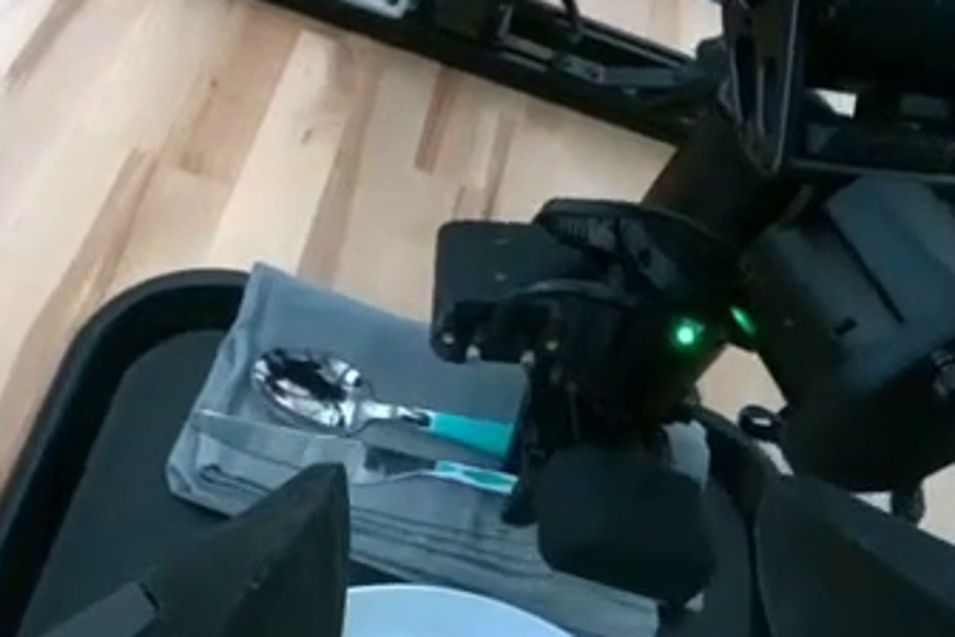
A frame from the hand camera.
Input: The camera is staying still. Which way should the knife located at x=277, y=445 move so it's centred from side to side in the photo?
Output: Right
Input: is the spoon located at x=314, y=388 within 7.3 in of the gripper fingertips, measured straight-line? Return a boolean.
Output: False
Input: Straight-line check: does the teal handle located at x=478, y=433 lie more than 20 in from the fingertips? Return a boolean.
Output: False
